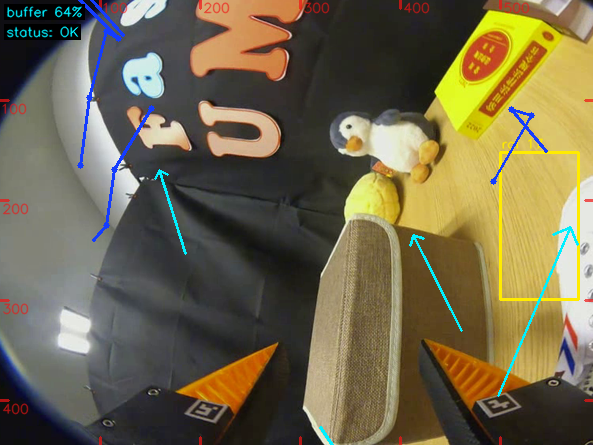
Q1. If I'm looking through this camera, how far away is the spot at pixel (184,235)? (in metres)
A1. 1.241

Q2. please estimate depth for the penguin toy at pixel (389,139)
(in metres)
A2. 0.459

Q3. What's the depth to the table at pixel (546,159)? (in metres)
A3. 0.170

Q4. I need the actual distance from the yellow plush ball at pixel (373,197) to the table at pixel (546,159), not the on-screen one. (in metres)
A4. 0.397

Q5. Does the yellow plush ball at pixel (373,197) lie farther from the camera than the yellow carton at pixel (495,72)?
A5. Yes

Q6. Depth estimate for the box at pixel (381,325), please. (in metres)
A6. 0.196

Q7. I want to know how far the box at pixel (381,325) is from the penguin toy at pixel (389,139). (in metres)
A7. 0.406

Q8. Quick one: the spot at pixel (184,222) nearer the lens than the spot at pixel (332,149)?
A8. No

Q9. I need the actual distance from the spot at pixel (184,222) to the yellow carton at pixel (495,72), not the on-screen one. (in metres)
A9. 1.382

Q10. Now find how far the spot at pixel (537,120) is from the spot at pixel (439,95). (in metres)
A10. 0.259

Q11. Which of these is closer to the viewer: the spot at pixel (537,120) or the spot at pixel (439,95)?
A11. spot at pixel (537,120)

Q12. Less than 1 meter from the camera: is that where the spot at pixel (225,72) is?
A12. Yes

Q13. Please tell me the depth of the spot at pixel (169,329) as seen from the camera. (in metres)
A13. 0.994

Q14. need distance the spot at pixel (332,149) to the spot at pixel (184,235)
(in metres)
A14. 0.859

